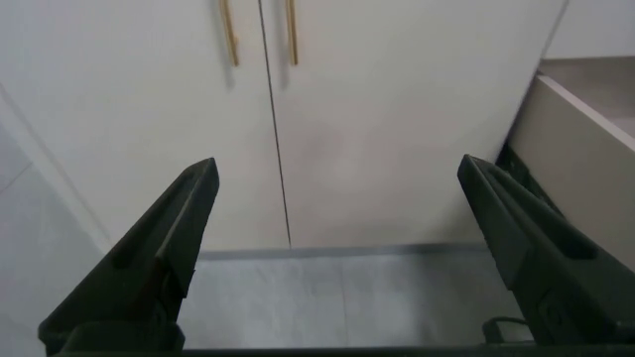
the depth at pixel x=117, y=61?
The camera is 0.456 metres from pixel x=117, y=61.
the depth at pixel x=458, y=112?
The camera is 0.548 metres from pixel x=458, y=112.
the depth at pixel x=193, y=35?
The camera is 0.439 metres from pixel x=193, y=35.
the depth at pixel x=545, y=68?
The camera is 0.513 metres from pixel x=545, y=68.
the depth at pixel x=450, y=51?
The camera is 0.474 metres from pixel x=450, y=51.
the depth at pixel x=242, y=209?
The camera is 0.687 metres from pixel x=242, y=209.
